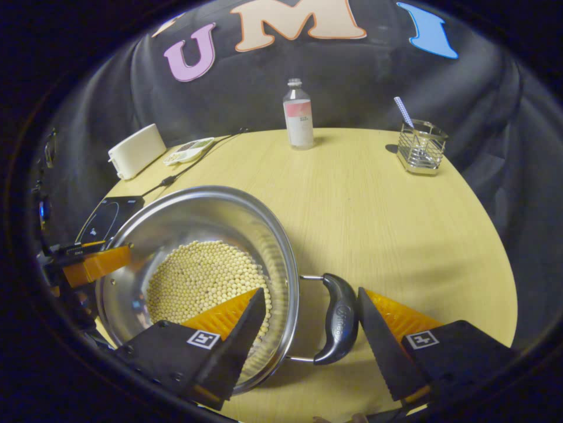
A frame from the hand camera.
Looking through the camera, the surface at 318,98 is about 17.9 in away.
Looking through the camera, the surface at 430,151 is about 10.0 in away.
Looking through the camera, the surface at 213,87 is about 19.2 in away.
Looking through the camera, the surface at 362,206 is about 10.2 in away.
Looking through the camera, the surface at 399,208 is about 9.4 in away.
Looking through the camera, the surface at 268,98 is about 19.3 in away.
